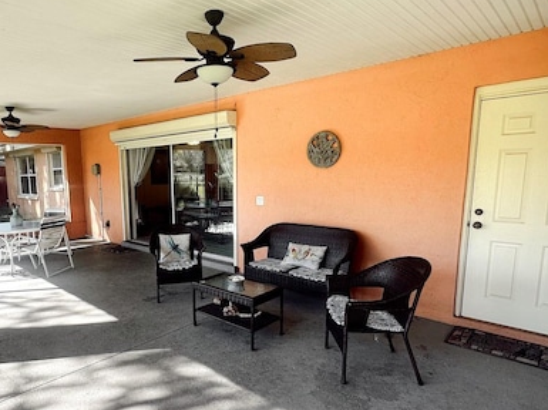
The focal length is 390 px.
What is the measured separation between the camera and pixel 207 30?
9.36 ft

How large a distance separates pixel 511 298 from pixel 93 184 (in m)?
7.08

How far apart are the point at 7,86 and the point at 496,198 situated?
4.95 m

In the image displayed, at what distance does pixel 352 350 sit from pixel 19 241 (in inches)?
183

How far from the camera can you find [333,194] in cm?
443

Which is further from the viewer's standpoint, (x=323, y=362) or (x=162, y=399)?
(x=323, y=362)

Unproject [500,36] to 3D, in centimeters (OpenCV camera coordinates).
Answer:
(171, -130, 352)

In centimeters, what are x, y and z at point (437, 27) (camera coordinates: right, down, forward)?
(114, -128, 320)

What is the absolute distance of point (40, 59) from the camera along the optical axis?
3.13 metres

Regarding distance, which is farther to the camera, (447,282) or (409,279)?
(447,282)

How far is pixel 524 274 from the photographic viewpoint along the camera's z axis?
3534 mm

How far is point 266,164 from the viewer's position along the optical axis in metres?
4.94

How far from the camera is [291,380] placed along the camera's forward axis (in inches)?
104

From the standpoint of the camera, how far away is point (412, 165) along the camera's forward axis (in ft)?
12.9

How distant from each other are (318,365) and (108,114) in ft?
17.1

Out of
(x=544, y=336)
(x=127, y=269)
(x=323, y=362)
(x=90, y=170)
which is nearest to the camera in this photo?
(x=323, y=362)

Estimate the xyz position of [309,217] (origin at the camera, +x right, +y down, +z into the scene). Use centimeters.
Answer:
(36, 16, 462)

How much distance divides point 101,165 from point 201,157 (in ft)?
8.42

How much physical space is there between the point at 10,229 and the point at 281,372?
14.3 feet

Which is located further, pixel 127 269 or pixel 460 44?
pixel 127 269

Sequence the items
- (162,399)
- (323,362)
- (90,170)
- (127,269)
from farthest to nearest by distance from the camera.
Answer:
(90,170), (127,269), (323,362), (162,399)

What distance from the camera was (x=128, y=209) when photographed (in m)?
7.05

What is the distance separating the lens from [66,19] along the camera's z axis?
2425 mm
